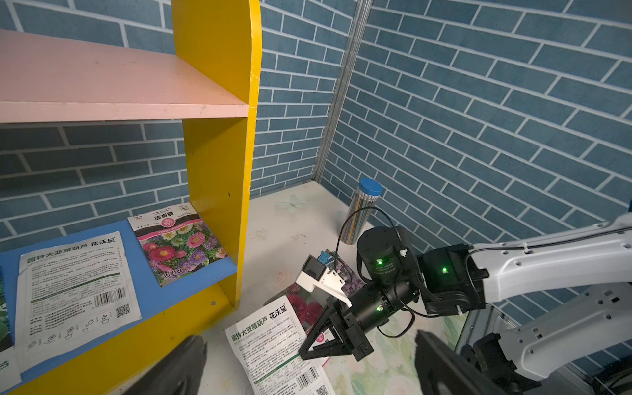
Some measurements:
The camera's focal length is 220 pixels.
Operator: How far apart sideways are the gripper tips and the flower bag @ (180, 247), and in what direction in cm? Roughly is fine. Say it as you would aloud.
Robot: twenty-three centimetres to the left
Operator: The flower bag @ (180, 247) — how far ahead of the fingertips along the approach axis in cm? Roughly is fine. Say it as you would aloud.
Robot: twenty-seven centimetres
